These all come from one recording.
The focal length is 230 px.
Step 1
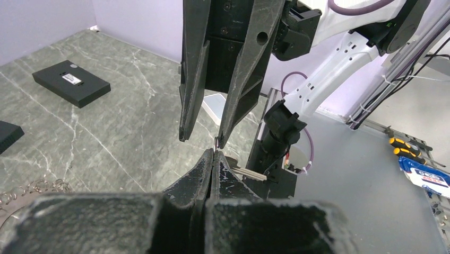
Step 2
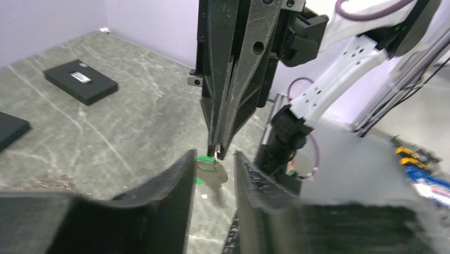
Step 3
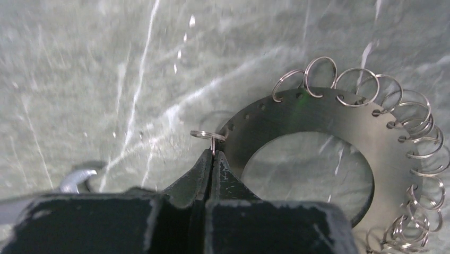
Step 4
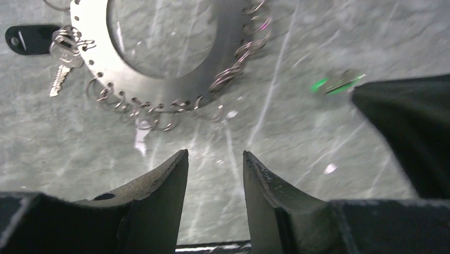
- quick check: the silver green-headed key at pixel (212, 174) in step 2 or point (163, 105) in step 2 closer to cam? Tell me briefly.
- That would be the silver green-headed key at pixel (212, 174) in step 2.
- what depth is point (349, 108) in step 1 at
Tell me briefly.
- Looks like 77.7 cm.
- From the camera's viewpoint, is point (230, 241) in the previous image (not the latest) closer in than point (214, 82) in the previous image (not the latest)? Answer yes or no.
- Yes
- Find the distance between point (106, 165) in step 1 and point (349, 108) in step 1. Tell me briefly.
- roughly 75.5 cm
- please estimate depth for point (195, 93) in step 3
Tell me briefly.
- About 14.7 cm.
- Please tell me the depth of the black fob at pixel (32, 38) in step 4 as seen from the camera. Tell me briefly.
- That's 18.2 cm.
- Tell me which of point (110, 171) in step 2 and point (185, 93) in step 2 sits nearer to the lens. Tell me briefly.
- Point (110, 171) in step 2 is nearer the lens.
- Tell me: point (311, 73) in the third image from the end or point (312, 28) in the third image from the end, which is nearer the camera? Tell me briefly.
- Going with point (312, 28) in the third image from the end.
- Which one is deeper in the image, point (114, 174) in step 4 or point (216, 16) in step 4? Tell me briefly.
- Point (114, 174) in step 4 is more distant.
